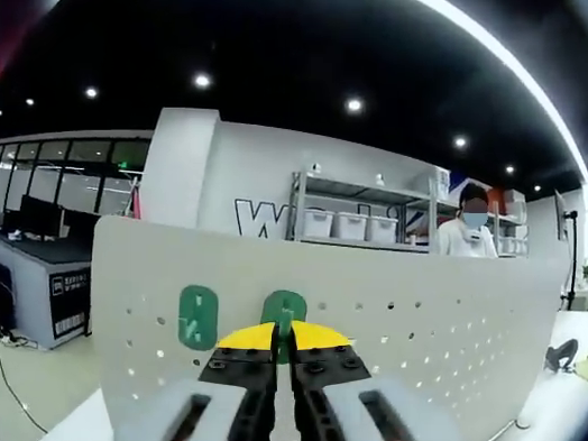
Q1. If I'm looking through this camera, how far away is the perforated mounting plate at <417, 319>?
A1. Roughly 0.15 m from the viewpoint.

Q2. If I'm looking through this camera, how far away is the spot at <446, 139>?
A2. Roughly 2.88 m from the viewpoint.

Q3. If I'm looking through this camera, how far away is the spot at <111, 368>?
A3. Roughly 0.11 m from the viewpoint.

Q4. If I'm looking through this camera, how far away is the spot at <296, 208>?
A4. Roughly 1.99 m from the viewpoint.

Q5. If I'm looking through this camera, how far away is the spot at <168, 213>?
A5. Roughly 2.13 m from the viewpoint.

